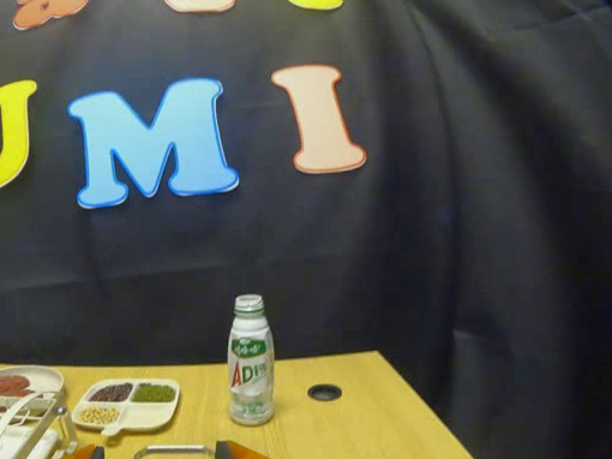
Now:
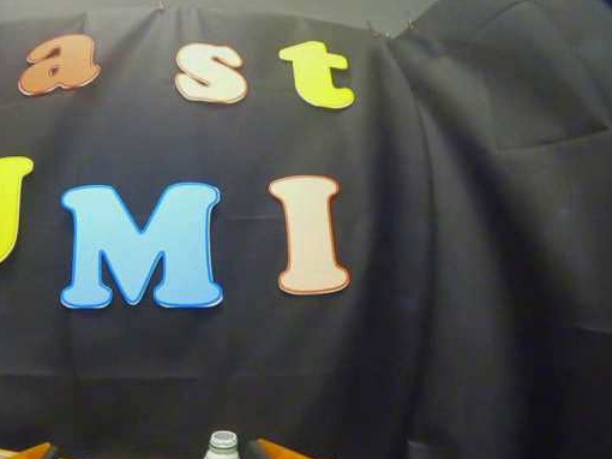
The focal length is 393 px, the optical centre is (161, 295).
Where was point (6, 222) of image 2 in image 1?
[17, 140]
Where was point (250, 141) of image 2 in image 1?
[245, 41]
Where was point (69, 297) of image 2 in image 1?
[85, 198]
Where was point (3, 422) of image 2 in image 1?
[32, 336]
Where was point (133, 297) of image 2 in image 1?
[149, 189]
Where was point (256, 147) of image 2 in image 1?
[252, 45]
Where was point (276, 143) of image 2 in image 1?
[272, 41]
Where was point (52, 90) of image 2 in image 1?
[45, 22]
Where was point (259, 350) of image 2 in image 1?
[285, 235]
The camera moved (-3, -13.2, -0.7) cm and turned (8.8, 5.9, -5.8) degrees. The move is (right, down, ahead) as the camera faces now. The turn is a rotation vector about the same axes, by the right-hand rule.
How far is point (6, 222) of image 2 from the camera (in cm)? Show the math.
In image 1: (17, 140)
Lens distortion: too large to triangulate
Depth by eye ≈ 83.6 cm
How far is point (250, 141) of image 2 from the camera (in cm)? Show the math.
In image 1: (245, 41)
Lens distortion: too large to triangulate
Depth by eye ≈ 82.7 cm
